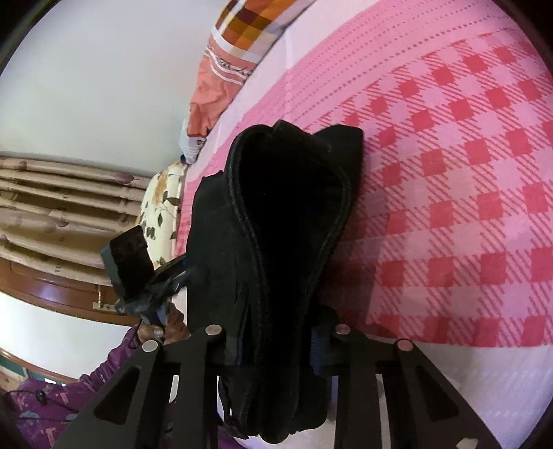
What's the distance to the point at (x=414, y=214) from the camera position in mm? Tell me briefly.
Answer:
I'd say 86 mm.
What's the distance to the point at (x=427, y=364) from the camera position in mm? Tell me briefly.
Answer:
I'd say 52 mm.
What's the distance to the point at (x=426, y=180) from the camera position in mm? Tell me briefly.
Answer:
I'd say 81 mm.
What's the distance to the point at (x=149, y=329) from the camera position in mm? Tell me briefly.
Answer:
I'd say 258 mm.
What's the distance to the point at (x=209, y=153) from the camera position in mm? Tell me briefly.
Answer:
I'd say 527 mm.
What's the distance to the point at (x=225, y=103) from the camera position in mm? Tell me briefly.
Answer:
I'd say 461 mm.
